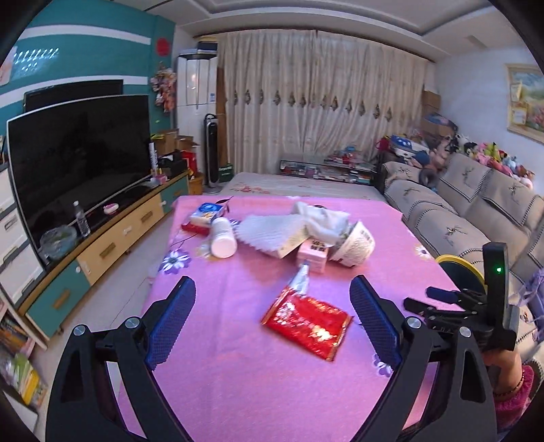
Input: the depth at the beige curtain wall near [323, 102]? I need it in centimetres.
Output: 242.4 cm
Input: Calculate the distance from pixel [322, 171] to the beige curtain wall near [323, 102]. I need it in centimetres.
Output: 98.2 cm
Input: Which is closer to the camera if you compare the pink flowered tablecloth near [238, 374] and the flat red foil packet near [308, 321]?
Output: The pink flowered tablecloth
Input: Give me the range from the camera to pixel [412, 247]. I need it in centimetres.
Output: 42.6 cm
Input: Can you see whether pixel [406, 205] or pixel [235, 278] is farther from the camera?
Output: Pixel [406, 205]
